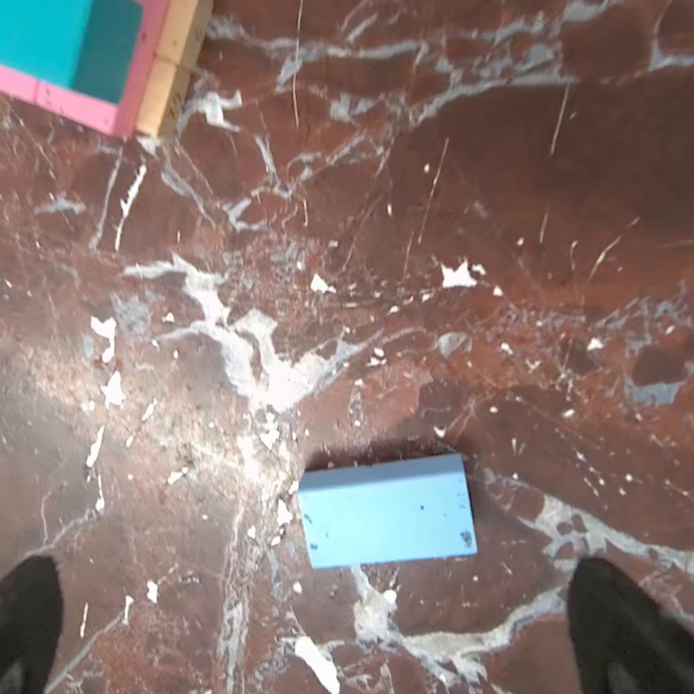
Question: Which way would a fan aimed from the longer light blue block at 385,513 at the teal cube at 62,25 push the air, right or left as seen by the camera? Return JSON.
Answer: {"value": "left"}

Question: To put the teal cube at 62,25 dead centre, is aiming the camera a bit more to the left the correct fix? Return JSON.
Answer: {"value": "yes"}

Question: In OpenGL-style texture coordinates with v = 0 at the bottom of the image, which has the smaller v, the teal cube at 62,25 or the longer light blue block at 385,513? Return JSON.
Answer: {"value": "the longer light blue block"}

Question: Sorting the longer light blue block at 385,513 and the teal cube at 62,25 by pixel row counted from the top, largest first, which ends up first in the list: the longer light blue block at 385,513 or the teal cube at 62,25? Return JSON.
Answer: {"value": "the longer light blue block"}

